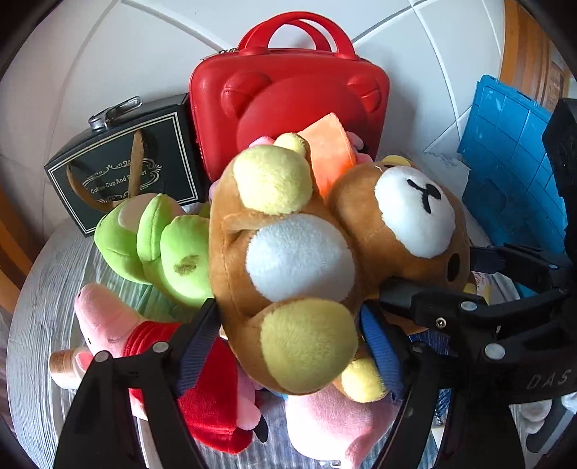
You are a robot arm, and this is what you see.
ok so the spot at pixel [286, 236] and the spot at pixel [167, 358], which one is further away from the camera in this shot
the spot at pixel [286, 236]
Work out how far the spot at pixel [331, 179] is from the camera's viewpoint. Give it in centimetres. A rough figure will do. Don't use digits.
twenty-one centimetres
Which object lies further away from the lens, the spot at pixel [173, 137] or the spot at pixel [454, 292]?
the spot at pixel [173, 137]
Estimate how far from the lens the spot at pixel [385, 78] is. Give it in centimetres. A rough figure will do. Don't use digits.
twenty-four centimetres
